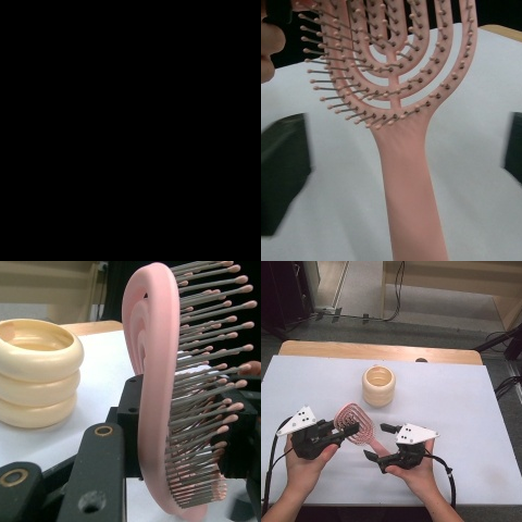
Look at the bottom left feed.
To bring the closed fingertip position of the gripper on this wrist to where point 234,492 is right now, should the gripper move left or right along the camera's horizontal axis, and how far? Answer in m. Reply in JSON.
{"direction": "right", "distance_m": 0.103}

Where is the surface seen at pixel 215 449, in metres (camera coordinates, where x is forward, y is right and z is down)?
(0.085, 0.032, 0.022)

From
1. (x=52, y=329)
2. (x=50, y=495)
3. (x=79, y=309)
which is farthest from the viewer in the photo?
(x=79, y=309)

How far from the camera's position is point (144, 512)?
231mm

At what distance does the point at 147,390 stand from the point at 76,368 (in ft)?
0.685

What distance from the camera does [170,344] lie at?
0.066m

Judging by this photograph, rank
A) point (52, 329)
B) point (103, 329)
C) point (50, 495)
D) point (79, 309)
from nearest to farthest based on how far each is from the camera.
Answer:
point (50, 495) → point (52, 329) → point (103, 329) → point (79, 309)

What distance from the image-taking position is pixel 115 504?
49 mm

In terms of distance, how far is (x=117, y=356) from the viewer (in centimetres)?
48.9

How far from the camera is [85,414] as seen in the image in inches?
12.91

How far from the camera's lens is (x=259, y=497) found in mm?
72

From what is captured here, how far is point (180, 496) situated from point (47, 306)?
6.372 ft

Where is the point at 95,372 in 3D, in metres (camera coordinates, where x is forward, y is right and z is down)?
(0.421, -0.061, -0.033)

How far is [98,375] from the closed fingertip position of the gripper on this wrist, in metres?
0.314

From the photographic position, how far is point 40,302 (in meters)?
1.634

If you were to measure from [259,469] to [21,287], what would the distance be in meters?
1.735

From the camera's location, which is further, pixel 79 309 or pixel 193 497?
pixel 79 309

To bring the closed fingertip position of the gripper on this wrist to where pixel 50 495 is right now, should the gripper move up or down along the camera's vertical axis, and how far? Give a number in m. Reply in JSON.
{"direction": "down", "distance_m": 0.020}

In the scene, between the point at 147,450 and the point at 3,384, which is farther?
the point at 3,384

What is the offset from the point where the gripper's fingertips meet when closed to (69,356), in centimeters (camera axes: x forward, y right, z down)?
(14.2, -8.3, -4.5)

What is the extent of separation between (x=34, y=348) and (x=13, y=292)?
143.8cm

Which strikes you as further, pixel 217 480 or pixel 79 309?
pixel 79 309

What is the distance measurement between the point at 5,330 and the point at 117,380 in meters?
0.190

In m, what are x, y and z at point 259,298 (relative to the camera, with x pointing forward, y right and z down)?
(1.016, 0.584, -0.423)

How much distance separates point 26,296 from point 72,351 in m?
1.536

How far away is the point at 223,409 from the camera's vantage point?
81mm

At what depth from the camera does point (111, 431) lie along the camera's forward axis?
7.5 centimetres
